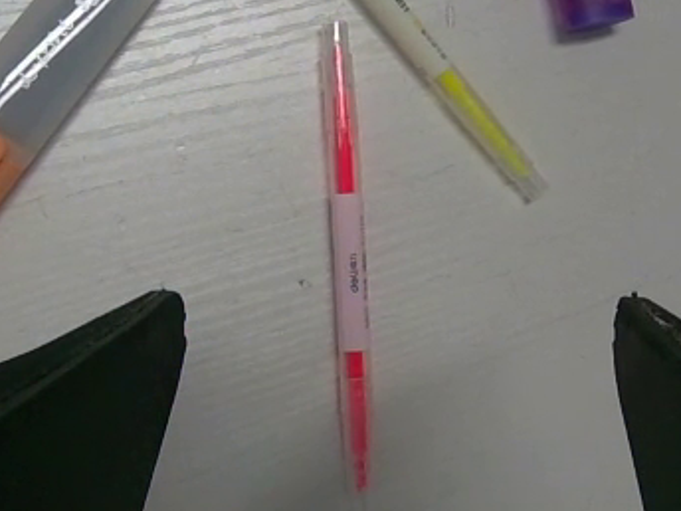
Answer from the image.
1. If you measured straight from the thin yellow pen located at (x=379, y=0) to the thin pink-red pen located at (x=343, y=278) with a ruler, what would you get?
They're about 0.087 m apart.
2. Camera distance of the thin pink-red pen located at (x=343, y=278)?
0.241 m or so.
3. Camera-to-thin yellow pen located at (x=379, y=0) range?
Maybe 0.238 m.
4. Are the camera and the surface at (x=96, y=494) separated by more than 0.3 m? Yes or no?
No
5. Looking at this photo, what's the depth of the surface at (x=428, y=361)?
About 0.253 m from the camera.
